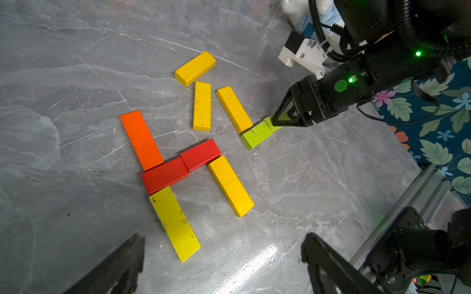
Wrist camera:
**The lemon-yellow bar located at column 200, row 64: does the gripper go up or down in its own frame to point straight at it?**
Up

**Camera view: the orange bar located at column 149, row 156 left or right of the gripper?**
Left

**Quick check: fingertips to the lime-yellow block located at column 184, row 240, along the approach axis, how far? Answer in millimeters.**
Approx. 78 mm

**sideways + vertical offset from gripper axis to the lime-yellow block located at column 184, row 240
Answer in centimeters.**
5.7 cm left, 11.0 cm down

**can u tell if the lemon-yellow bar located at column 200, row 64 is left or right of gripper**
Left

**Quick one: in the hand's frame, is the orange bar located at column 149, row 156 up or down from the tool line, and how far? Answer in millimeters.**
30 mm down

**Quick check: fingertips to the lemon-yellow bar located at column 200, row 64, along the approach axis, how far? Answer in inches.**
Approx. 11.9 in

